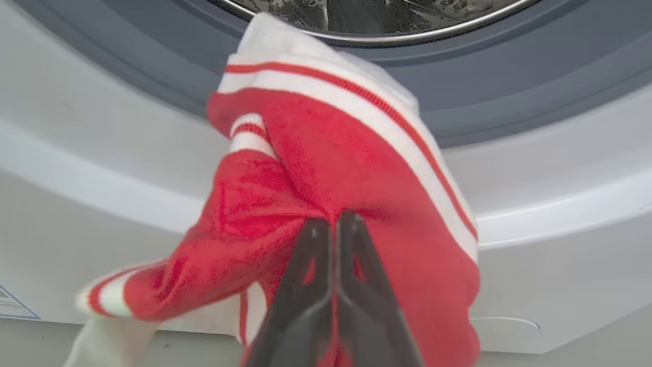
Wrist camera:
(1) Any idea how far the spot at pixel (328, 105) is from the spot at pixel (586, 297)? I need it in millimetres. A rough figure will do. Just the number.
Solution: 330
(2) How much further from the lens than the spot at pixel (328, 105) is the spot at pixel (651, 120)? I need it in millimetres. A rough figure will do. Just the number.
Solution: 91
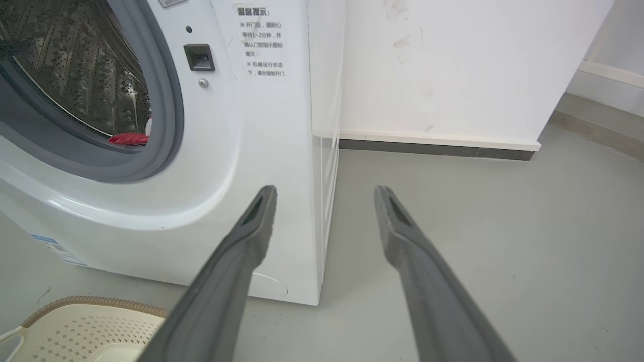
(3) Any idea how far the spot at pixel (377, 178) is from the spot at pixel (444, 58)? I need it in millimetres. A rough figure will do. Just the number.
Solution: 402
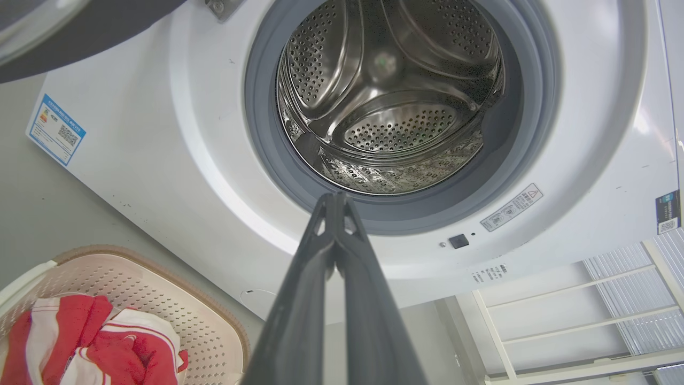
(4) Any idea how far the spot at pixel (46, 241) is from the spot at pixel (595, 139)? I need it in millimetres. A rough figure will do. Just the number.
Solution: 741
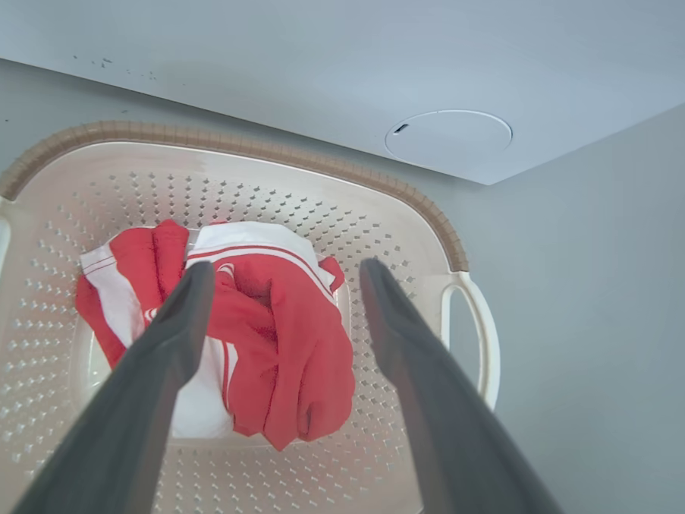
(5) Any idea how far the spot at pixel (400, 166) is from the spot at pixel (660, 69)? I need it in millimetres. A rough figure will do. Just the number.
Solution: 241
